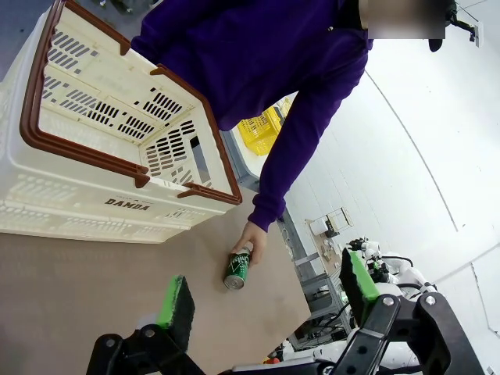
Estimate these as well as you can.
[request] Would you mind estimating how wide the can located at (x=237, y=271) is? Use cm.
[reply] roughly 5 cm
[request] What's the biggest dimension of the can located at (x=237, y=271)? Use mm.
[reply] 114 mm, roughly.
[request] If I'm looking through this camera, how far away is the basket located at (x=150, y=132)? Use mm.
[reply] Looks like 605 mm.
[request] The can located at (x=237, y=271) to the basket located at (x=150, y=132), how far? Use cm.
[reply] Roughly 39 cm in a straight line.
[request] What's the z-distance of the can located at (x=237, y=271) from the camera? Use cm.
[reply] It's roughly 69 cm from the lens.
